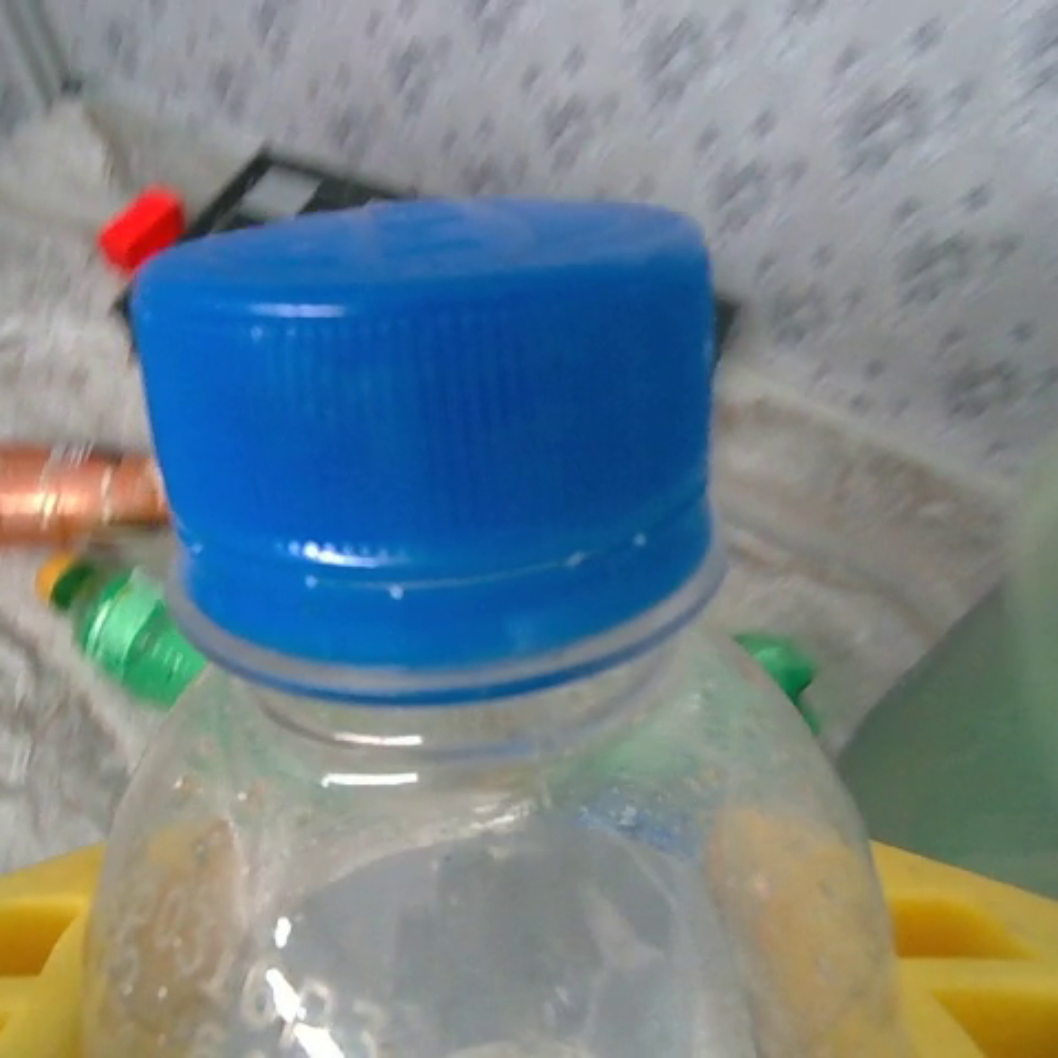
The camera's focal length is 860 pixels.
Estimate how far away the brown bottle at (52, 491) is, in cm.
46.0
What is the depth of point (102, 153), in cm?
68.2
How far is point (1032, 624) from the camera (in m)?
0.230
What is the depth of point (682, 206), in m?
0.533
